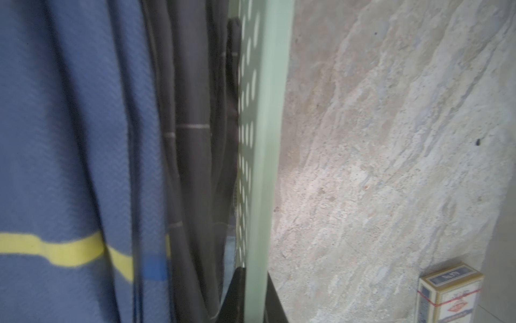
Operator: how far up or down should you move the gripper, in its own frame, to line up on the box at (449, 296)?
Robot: Down: 0.122 m
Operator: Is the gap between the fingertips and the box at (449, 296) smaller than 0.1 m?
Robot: Nope
